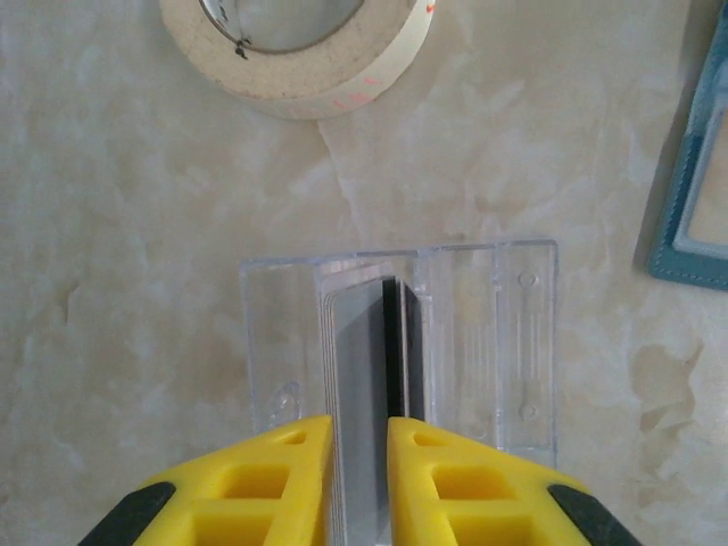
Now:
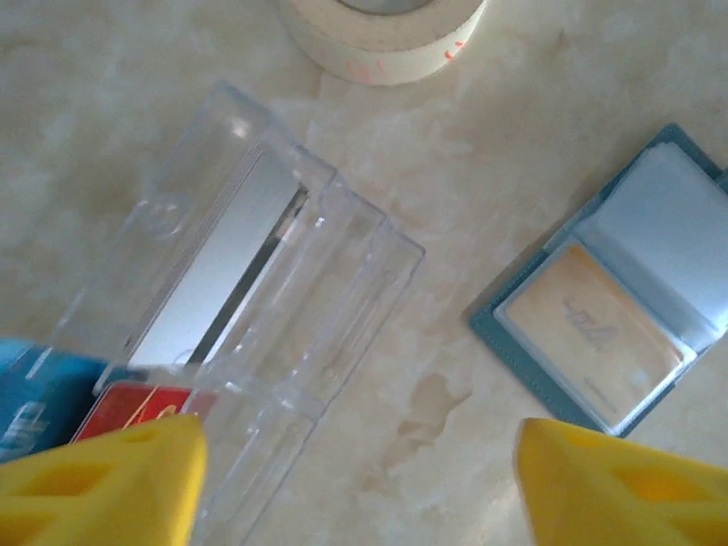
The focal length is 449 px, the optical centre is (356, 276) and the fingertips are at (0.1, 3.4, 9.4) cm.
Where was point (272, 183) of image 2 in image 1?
[358, 305]
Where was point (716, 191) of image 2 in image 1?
out of view
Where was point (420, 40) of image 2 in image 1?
[394, 24]
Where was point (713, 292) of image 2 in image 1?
out of view
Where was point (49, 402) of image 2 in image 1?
out of view
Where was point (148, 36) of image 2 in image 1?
[150, 211]
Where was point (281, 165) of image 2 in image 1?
[355, 287]
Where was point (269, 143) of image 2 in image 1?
[331, 289]
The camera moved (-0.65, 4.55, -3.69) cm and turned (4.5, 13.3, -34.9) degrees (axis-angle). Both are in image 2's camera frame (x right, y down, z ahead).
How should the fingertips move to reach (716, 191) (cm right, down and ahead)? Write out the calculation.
In image 1: out of view, so can't triangulate
Depth by eye ~ 23.3 cm
Right of the camera ~ 18.9 cm
Down from the camera ~ -4.5 cm
Offset = (right, down, depth) - fingertips = (18.9, -4.5, 23.3) - (0.1, 3.4, 9.4) = (18.8, -7.9, 13.9) cm
If I closed now, would that point be between the fingertips? no
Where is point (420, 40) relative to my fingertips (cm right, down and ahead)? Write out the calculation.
In image 1: (394, 24)
Lens distortion: small
Without the rotation = (394, 24) rotated by (-4.5, -13.3, 34.9) degrees = (415, 105)
Parallax in y = 105 - 40 = 65 px
Pixels from centre = 105 - 276 = -171 px
Depth = (focal length * move down - pixels from centre * move ahead) / parallax = (449 * 4.55 - (-171) * (-3.69)) / 65 = (2042.95 - 630.99) / 65 = 1411.96 / 65 = 21.7 cm
Right of the camera = (x - centre x) * depth / focal length = (420 - 356) * 21.7 / 449 = 3.1 cm
Down from the camera = (y - centre y) * depth / focal length = (40 - 276) * 21.7 / 449 = -11.4 cm
Offset = (right, down, depth) - fingertips = (3.1, -11.4, 21.7) - (0.1, 3.4, 9.4) = (3.0, -14.8, 12.3) cm
If I closed now, would that point be between the fingertips? no
